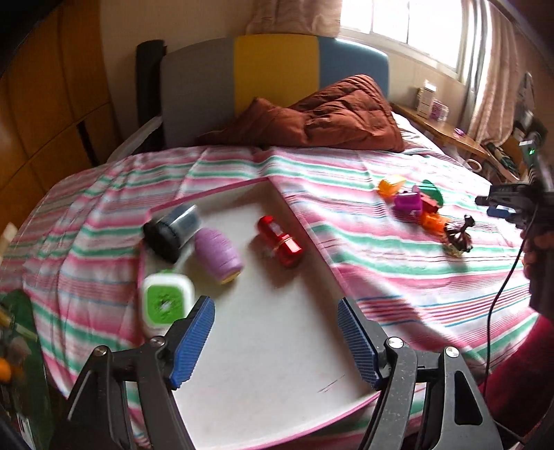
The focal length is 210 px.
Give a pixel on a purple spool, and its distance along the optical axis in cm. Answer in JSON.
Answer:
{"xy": [218, 254], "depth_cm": 21.2}

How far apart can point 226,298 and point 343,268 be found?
12.7 cm

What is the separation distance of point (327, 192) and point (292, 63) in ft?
2.547

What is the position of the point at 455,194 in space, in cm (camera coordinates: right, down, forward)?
(43.8, -11.6, 37.1)

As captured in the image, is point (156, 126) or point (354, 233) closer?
point (354, 233)

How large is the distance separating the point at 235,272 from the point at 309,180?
213mm

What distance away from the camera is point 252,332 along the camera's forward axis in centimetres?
18.5

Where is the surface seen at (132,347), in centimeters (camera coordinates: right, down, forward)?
(-14.7, 10.8, 16.3)

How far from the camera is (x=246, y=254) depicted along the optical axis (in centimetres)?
24.5

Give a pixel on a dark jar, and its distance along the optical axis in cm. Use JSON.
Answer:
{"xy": [173, 228], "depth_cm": 21.6}

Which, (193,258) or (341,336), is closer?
(341,336)

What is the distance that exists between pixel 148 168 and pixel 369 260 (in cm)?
47.6

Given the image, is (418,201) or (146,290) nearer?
(146,290)

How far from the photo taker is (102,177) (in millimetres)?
390

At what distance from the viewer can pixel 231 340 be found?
17.9 cm

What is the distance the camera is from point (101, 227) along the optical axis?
0.942 feet

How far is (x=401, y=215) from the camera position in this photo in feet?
1.012

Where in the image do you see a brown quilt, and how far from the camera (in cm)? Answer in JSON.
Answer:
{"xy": [329, 114], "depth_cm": 43.6}

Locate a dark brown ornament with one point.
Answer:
(459, 237)

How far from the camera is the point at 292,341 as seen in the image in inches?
7.05

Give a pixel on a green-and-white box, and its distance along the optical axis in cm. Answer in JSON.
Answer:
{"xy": [166, 301], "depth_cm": 15.8}

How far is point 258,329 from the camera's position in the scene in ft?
0.615
